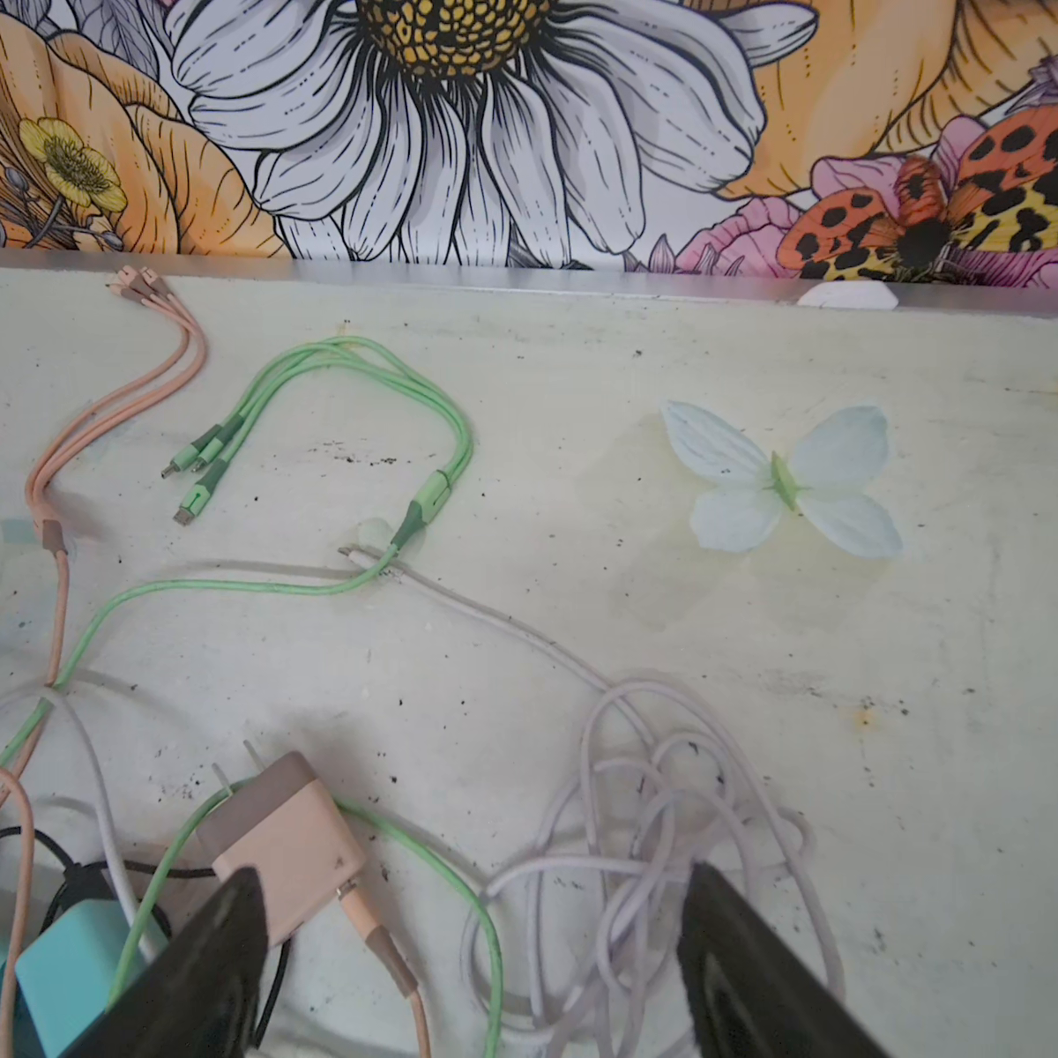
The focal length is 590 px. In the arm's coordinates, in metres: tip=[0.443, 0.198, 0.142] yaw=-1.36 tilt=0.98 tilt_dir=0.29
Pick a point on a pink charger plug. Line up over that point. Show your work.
Pink charger plug: pixel (273, 843)
Where the gripper would land: (510, 906)
Gap right in the picture ~ -0.078 m
Gap up in the picture ~ 0.018 m
Picture right, in the arm's axes = (cos(yaw), sin(yaw)) = (cos(-1.36), sin(-1.36)) = (0.209, -0.978)
Picture up, in the arm's axes = (-sin(yaw), cos(yaw)) = (0.978, 0.209)
Move = gap right * picture right + gap up * picture up = -0.078 * (0.209, -0.978) + 0.018 * (0.978, 0.209) = (0.001, 0.080) m
Target = tip + move = (0.443, 0.198) + (0.001, 0.080) = (0.444, 0.278) m
Length of the move = sqrt(0.001**2 + 0.080**2) = 0.080 m
Already lined up (within 0.02 m)? 0.080 >= 0.02, so no
